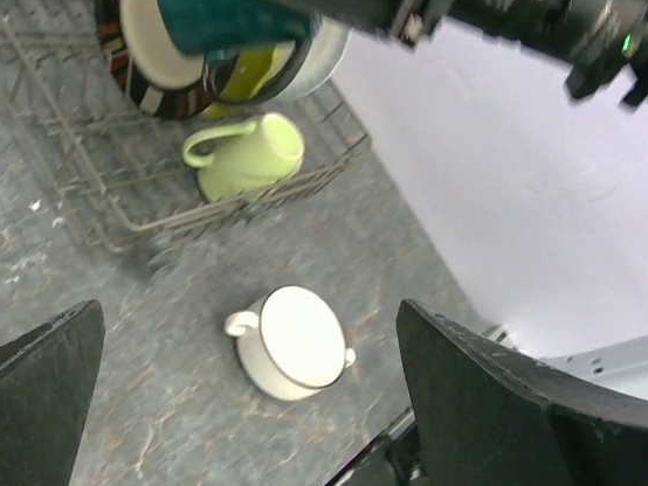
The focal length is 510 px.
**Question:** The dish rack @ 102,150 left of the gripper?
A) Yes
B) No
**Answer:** A

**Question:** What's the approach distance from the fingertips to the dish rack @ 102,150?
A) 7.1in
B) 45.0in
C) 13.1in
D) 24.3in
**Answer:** C

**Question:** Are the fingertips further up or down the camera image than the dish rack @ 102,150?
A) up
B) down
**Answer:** B

